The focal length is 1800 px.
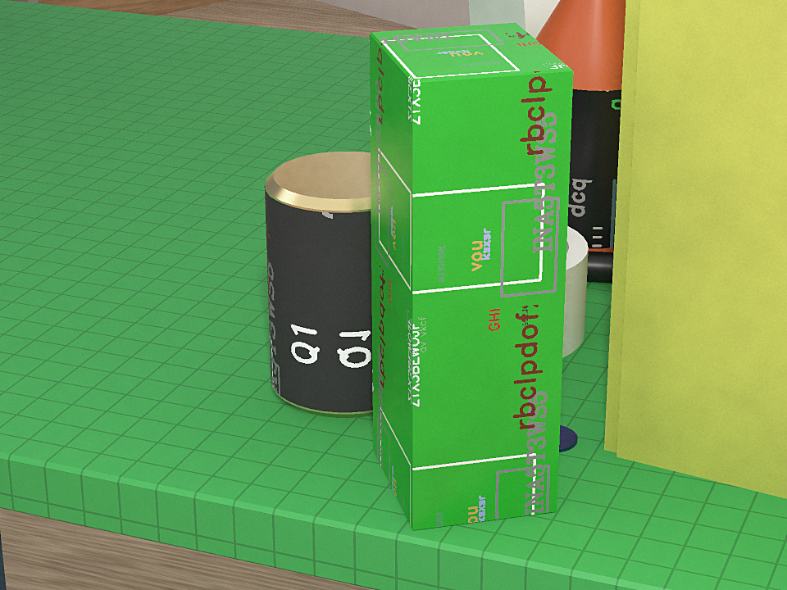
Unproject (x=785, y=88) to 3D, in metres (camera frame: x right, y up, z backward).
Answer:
(0.155, 0.082, -0.710)

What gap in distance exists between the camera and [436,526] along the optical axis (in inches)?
29.65

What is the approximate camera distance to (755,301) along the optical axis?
0.750 meters

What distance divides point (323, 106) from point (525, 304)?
0.598m

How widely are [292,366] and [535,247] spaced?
0.571 ft

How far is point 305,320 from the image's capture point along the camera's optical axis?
2.714 ft

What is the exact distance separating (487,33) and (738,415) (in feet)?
0.646

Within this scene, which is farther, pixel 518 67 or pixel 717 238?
pixel 717 238

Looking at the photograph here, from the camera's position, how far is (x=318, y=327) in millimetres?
826

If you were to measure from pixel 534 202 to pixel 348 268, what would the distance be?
5.23 inches

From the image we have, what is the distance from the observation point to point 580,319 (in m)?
0.914

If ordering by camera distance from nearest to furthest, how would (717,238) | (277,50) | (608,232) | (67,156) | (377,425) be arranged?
(717,238) → (377,425) → (608,232) → (67,156) → (277,50)

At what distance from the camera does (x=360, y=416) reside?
846mm

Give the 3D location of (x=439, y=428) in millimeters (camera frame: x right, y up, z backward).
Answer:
(19, -55, -735)

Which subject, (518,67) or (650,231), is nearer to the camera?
(518,67)

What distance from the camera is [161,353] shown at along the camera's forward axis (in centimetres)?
91.3

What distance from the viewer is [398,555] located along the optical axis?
0.752 meters

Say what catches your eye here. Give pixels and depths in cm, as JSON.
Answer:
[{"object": "box", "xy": [468, 269], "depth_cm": 71.0}]
